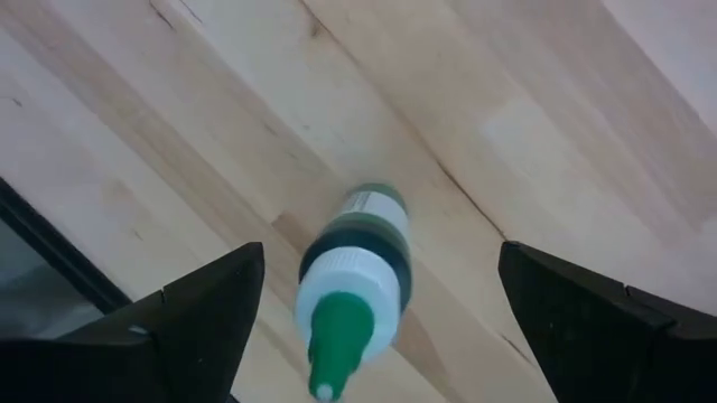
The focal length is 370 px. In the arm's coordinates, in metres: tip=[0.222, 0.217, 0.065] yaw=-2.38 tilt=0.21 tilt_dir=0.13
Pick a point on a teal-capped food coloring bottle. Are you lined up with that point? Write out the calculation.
Teal-capped food coloring bottle: pixel (353, 269)
Where the gripper would land: (391, 262)
Error right in the picture ≈ -0.008 m
Error up in the picture ≈ 0.006 m
Picture right, in the arm's axes = (cos(yaw), sin(yaw)) = (cos(-2.38), sin(-2.38)) = (-0.724, -0.690)
Picture up, in the arm's axes = (-sin(yaw), cos(yaw)) = (0.690, -0.724)
Move = error right * picture right + error up * picture up = -0.008 * (-0.724, -0.690) + 0.006 * (0.690, -0.724) = (0.010, 0.001) m
Target = tip + move = (0.222, 0.217) + (0.010, 0.001) = (0.232, 0.218) m
Distance to move = sqrt(0.010^2 + 0.001^2) = 0.010 m
Lined up (within 0.02 m)? 0.010 < 0.02, so yes
